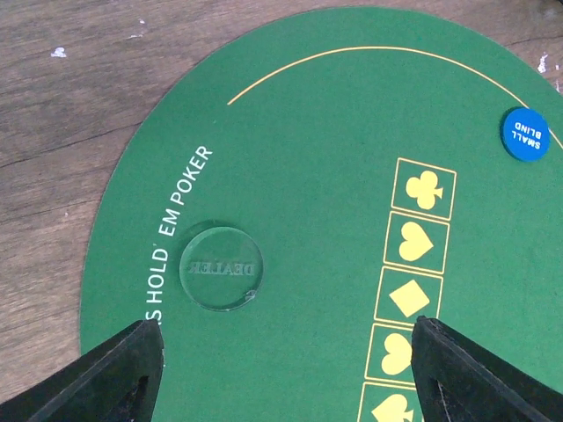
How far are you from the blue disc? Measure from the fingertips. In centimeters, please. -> 32.5 cm
